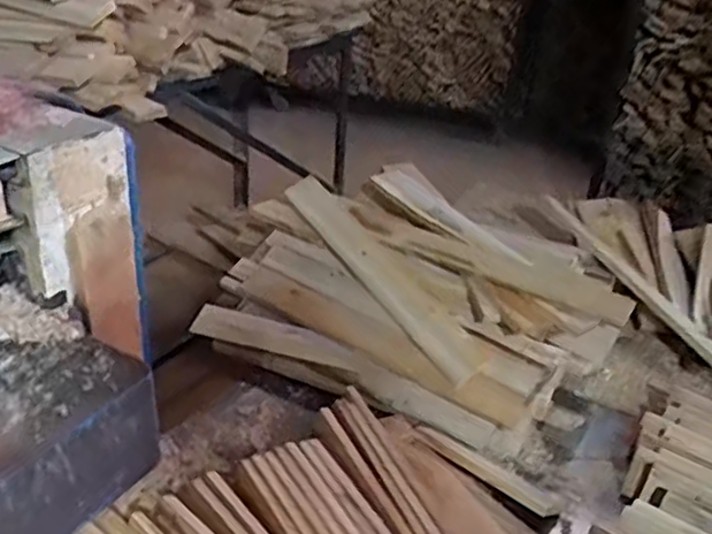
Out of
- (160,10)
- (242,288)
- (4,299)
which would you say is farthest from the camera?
(160,10)

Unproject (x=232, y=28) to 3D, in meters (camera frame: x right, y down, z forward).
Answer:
(-0.277, -0.537, 1.680)

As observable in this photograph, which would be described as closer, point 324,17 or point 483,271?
point 483,271

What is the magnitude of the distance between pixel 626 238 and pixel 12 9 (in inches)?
47.82

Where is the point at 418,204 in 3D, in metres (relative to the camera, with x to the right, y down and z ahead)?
(0.105, -0.106, 1.266)

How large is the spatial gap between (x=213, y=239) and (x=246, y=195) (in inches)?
16.87

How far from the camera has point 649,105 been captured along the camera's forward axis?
92.16 inches

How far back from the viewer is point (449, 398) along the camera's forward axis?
104.9 centimetres

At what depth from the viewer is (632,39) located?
2.440 metres

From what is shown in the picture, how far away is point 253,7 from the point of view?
1.718 m

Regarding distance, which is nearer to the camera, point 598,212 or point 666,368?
point 666,368

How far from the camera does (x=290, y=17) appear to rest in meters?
1.885

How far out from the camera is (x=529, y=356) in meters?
1.047

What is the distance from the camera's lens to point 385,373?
42.92 inches

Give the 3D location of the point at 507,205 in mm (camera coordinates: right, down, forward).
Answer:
(326, -132, 1602)

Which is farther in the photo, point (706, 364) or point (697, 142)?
point (697, 142)

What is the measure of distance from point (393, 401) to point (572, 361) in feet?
0.968

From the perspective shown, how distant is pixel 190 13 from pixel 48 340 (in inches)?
39.11

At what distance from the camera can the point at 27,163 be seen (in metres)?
0.735

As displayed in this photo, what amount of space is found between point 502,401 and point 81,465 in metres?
0.577

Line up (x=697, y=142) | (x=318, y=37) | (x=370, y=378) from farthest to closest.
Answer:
(x=697, y=142) → (x=318, y=37) → (x=370, y=378)

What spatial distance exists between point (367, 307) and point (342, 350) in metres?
0.079

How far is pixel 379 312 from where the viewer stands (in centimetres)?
113.7
